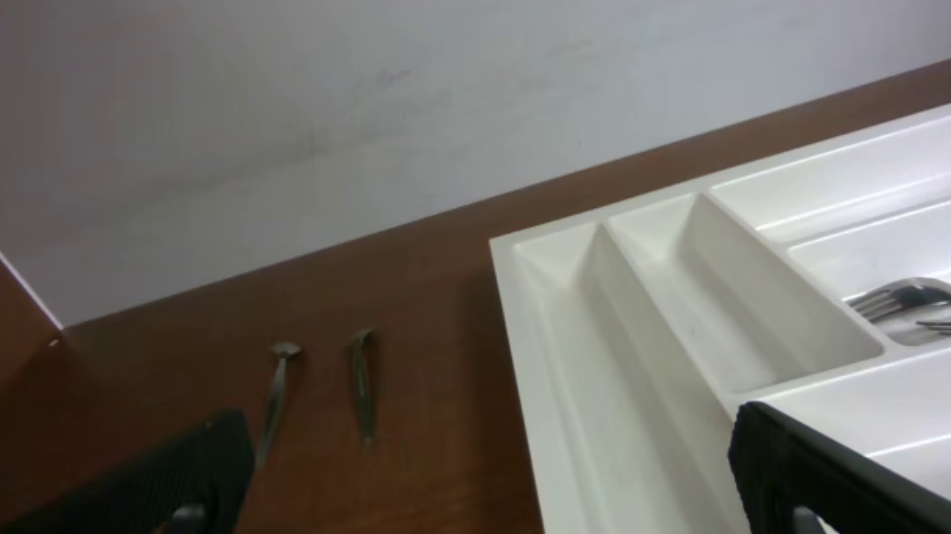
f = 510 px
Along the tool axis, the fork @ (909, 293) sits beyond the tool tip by 20cm.
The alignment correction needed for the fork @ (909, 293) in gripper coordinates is 26cm to the right and 9cm down.
